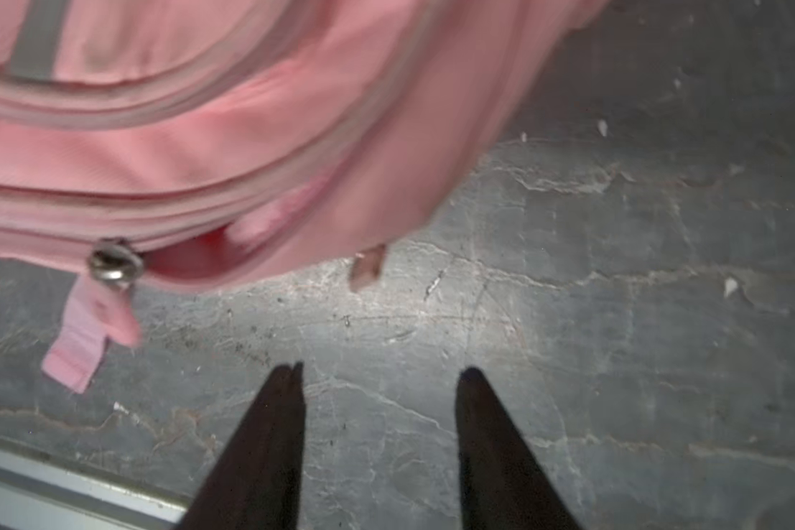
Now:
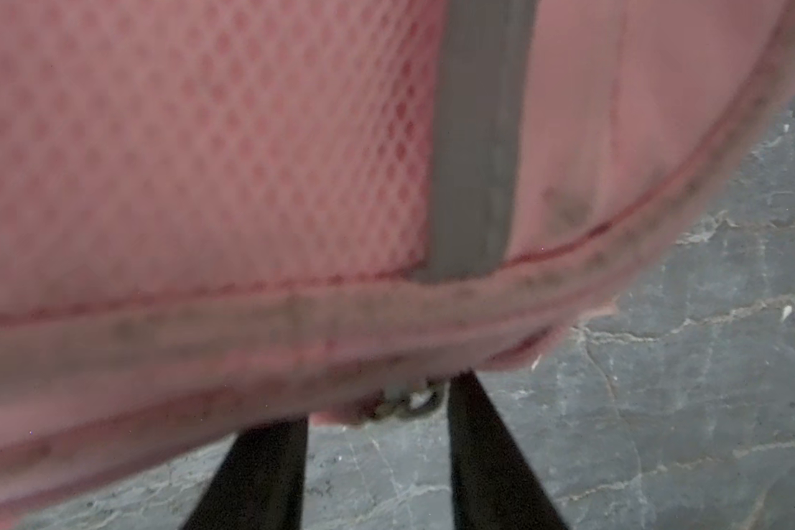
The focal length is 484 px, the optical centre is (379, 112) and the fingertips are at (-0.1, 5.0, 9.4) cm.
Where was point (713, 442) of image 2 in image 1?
[657, 425]
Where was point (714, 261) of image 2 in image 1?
[615, 214]
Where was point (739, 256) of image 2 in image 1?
[646, 213]
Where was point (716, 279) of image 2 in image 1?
[621, 234]
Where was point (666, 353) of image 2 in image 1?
[574, 305]
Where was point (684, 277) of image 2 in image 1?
[580, 227]
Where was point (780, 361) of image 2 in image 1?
[736, 346]
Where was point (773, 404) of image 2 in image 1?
[739, 400]
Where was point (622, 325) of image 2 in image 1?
[517, 266]
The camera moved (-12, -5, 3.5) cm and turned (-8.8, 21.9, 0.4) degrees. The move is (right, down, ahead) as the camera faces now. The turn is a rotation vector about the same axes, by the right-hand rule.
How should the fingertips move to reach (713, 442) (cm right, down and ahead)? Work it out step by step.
Same point in image 1: (657, 425)
Lens distortion: small
With the camera's turn undone = (657, 425) rotated by (8.8, -21.9, -0.4) degrees = (437, 298)
Parallax in x = 437 - 713 = -276 px
Pixels from centre = 437 - 379 = 58 px
Depth = (focal length * move right - pixels from centre * move ahead) / parallax = (484 * (-12) - 58 * 3.5) / (-276) = (-5808 - 203) / (-276) = -6011 / (-276) = 21.8 cm
Right of the camera: about 15.2 cm
Down from the camera: about 13.9 cm
Offset = (right, down, depth) - fingertips = (15.2, 13.9, 21.8) - (-0.1, 5.0, 9.4) = (15.3, 8.9, 12.4) cm
Between the fingers? no
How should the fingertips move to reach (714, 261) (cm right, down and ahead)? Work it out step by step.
Same point in image 1: (615, 214)
Lens distortion: small
With the camera's turn undone = (615, 214) rotated by (8.8, -21.9, -0.4) degrees = (411, 130)
Parallax in x = 411 - 714 = -303 px
Pixels from centre = 411 - 379 = 32 px
Depth = (focal length * move right - pixels from centre * move ahead) / parallax = (484 * (-12) - 32 * 3.5) / (-303) = (-5808 - 112) / (-303) = -5920 / (-303) = 19.5 cm
Right of the camera: about 13.6 cm
Down from the camera: about 5.6 cm
Offset = (right, down, depth) - fingertips = (13.6, 5.6, 19.5) - (-0.1, 5.0, 9.4) = (13.7, 0.6, 10.1) cm
Between the fingers? no
